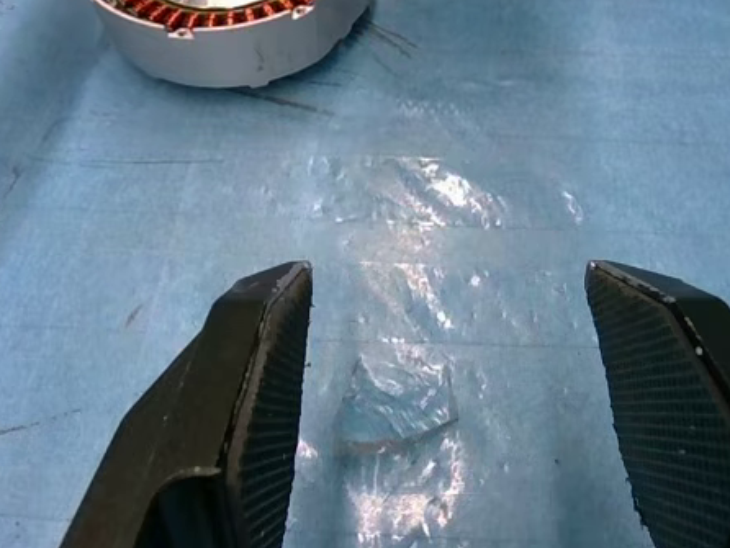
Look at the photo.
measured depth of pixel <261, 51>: 18.6 centimetres
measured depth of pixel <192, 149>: 19.8 centimetres
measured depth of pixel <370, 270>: 17.5 centimetres
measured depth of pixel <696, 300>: 7.8 centimetres
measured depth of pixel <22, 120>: 20.9 centimetres
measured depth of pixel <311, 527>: 14.5 centimetres
